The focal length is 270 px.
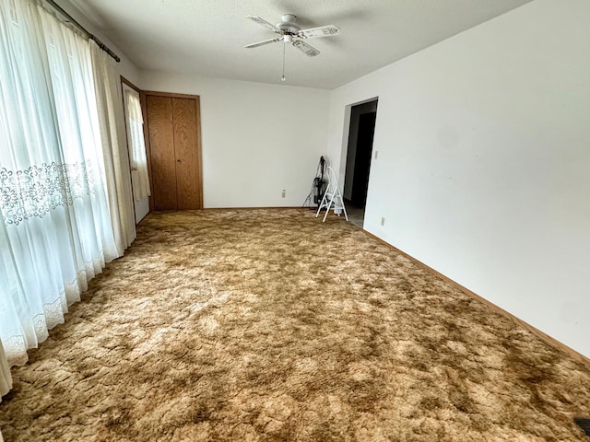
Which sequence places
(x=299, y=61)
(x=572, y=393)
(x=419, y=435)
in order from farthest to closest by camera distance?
(x=299, y=61) → (x=572, y=393) → (x=419, y=435)

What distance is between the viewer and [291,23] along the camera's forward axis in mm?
2523

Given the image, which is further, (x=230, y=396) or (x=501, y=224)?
(x=501, y=224)

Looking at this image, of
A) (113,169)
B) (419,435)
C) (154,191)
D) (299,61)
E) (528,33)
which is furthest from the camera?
(154,191)

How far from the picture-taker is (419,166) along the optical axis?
131 inches

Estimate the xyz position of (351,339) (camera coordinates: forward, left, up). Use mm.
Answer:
(1991, -411, -859)

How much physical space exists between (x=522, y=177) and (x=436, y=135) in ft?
3.47

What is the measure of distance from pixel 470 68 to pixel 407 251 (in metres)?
2.12

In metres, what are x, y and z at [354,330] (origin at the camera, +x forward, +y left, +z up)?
(2.10, -0.45, -0.83)

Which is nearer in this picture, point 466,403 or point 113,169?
point 466,403

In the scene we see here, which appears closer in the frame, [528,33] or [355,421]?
[355,421]

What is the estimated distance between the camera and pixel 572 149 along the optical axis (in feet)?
6.37

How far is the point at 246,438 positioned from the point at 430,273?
8.62 feet

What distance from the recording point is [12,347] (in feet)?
5.21

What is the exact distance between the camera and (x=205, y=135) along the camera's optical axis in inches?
207

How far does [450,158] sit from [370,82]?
2.10m

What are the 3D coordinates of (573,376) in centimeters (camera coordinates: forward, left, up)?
(176, -178, -99)

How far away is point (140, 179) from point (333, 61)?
3480 millimetres

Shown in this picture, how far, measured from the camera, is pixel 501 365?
182 cm

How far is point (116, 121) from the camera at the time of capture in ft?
10.6

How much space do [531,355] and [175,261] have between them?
329cm

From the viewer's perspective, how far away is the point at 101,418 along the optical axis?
1.34m

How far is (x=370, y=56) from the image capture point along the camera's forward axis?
11.5 ft
